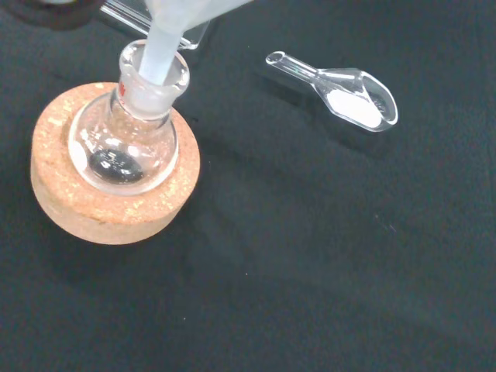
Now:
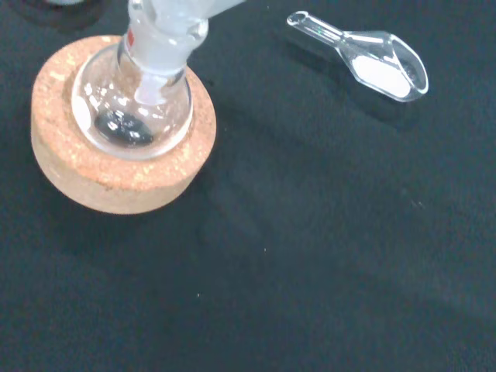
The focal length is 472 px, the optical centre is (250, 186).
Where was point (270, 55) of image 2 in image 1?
[251, 91]
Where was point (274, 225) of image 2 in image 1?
[255, 251]
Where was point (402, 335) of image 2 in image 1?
[374, 351]
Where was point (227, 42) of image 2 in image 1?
[210, 80]
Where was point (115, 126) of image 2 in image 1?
[108, 165]
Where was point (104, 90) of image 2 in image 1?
[98, 134]
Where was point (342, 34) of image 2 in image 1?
[317, 71]
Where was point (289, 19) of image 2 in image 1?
[268, 59]
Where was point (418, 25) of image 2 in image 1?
[389, 58]
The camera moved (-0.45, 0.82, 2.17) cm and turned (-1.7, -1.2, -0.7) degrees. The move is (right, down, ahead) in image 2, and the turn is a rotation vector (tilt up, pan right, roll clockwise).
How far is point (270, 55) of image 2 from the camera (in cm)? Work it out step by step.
Same point in image 1: (251, 91)
Lens distortion: small
With the camera's turn undone = (251, 91) rotated by (1.7, 1.2, 0.7) degrees = (262, 76)
Shift in y = 76 − 55 = 21 px
Pixels from centre = 76 − 186 = -110 px
Depth = (focal length × move down − pixels from centre × move ahead) / shift = (472 × 0.82 − (-110) × 2.17) / 21 = (387.04 − (-238.7)) / 21 = 625.74 / 21 = 29.8 cm
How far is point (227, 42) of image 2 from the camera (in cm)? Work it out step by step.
Same point in image 1: (210, 80)
Lens distortion: small
With the camera's turn undone = (210, 80) rotated by (1.7, 1.2, 0.7) degrees = (221, 65)
Shift in y = 65 − 42 = 23 px
Pixels from centre = 65 − 186 = -121 px
Depth = (focal length × move down − pixels from centre × move ahead) / shift = (472 × 0.82 − (-121) × 2.17) / 23 = (387.04 − (-262.57)) / 23 = 649.61 / 23 = 28.2 cm
